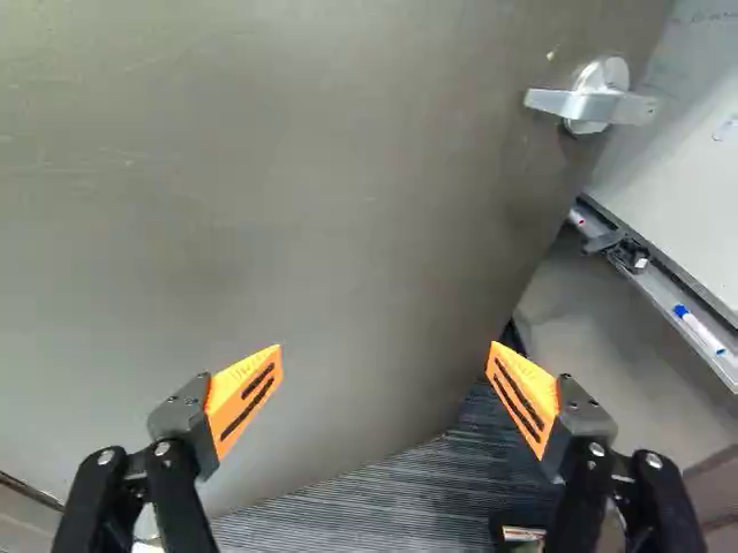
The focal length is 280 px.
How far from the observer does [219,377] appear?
0.459 ft

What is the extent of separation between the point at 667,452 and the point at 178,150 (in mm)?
1136

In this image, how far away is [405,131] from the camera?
291 mm

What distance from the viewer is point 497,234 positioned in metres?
0.43

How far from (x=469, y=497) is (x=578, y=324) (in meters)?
0.74

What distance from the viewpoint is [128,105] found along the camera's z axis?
0.21 meters

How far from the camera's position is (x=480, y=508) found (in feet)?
2.67

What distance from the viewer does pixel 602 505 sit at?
0.09m

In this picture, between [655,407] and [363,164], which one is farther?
[655,407]

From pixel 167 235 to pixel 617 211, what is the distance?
1060 millimetres

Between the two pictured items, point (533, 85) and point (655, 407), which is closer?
point (533, 85)

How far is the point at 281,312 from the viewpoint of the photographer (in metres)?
0.39

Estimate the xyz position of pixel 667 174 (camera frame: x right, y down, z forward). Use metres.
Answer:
(0.702, -0.273, 0.653)

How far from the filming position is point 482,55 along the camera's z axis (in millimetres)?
267

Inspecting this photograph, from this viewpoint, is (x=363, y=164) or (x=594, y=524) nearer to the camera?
(x=594, y=524)

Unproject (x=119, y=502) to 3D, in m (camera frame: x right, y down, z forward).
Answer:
(-0.093, 0.078, 0.094)

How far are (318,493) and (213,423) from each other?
906 millimetres

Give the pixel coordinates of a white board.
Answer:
[703, 149]
